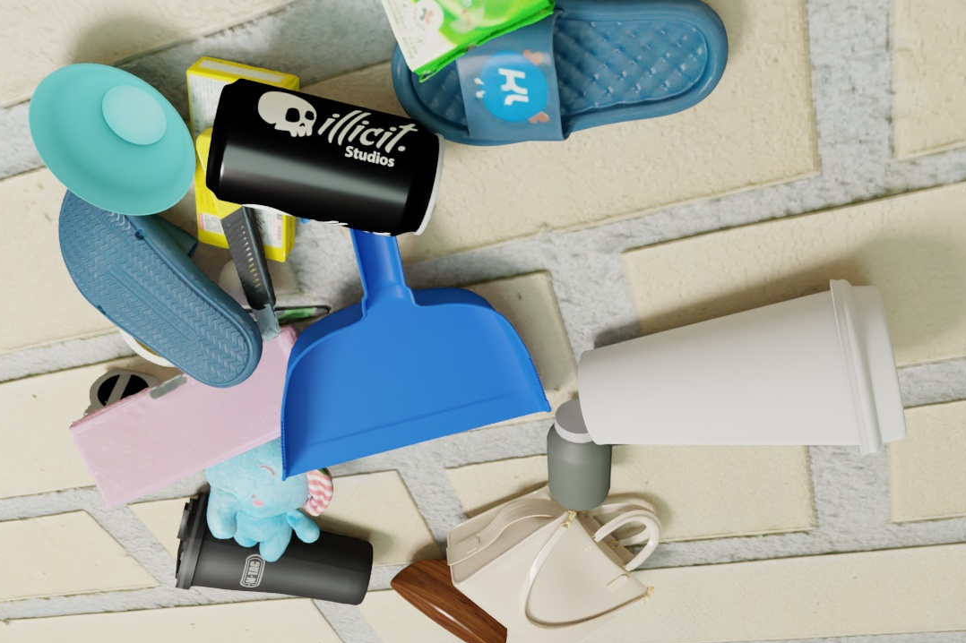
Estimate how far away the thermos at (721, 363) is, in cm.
65.1
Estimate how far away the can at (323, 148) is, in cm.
54.8
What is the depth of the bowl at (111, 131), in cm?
60.7
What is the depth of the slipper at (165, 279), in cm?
67.7
